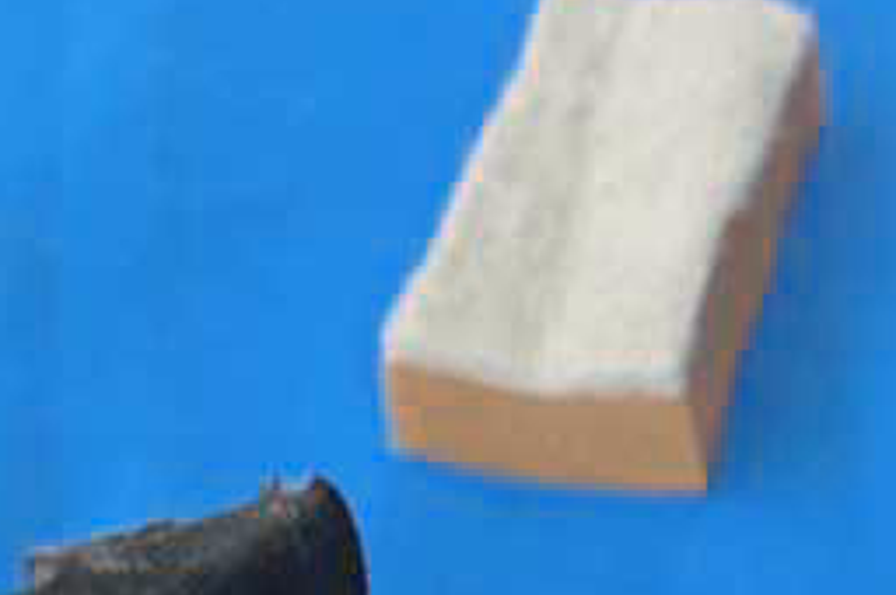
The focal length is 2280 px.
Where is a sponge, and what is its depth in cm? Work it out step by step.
Pixel: (561, 337)
Edge pixels: (459, 183), (769, 281)
Span in pixels = sqrt((769 - 459)^2 + (281 - 183)^2) = 325 px
Actual span ≈ 6.1 cm
Depth = focal length * actual span / span in pixels = 2280 * 6.1 / 325 = 42.8 cm
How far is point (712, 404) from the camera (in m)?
0.406
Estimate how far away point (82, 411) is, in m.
0.433
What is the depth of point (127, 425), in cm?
43.0
